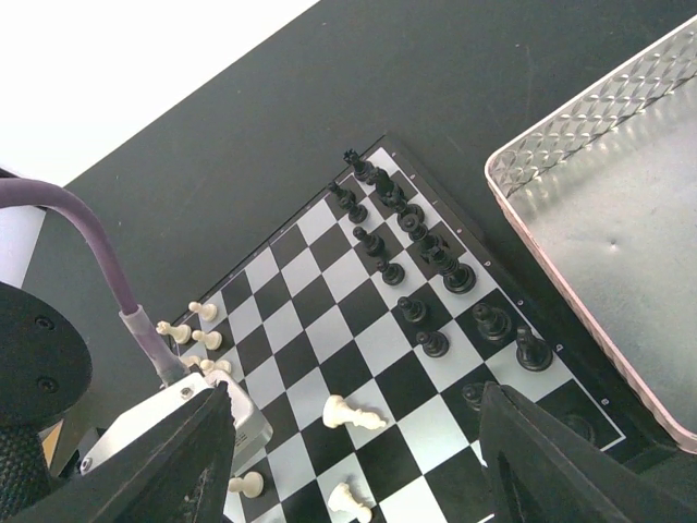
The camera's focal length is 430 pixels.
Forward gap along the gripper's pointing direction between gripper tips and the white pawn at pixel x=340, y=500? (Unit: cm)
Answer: Around 9.0 cm forward.
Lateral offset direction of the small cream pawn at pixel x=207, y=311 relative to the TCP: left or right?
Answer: Should be left.
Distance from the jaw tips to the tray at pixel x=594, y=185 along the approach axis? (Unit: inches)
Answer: I'd say 7.1 in.
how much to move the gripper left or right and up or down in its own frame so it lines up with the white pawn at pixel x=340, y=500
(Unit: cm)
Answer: The sideways and vertical offset from the gripper's axis to the white pawn at pixel x=340, y=500 is 0.7 cm to the left and 16.2 cm down.
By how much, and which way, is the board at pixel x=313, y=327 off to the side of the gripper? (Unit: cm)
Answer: 2.9 cm to the left.
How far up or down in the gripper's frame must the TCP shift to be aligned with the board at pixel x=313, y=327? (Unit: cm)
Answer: The TCP, moving up or down in the gripper's own frame to center on the board at pixel x=313, y=327, needs to go 10.7 cm down.
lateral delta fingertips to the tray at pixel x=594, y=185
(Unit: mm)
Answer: For the tray at pixel x=594, y=185: 144 mm to the right.
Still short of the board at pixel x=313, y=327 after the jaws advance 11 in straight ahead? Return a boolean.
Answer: False
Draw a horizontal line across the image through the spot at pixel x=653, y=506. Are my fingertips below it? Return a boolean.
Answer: False.
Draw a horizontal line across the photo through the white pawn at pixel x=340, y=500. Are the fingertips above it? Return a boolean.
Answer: True.
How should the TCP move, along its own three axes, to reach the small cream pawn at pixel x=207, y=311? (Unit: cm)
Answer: The fingertips will meet the small cream pawn at pixel x=207, y=311 after a gripper-frame move of 12.8 cm to the left, 13.1 cm down and 24.5 cm forward.
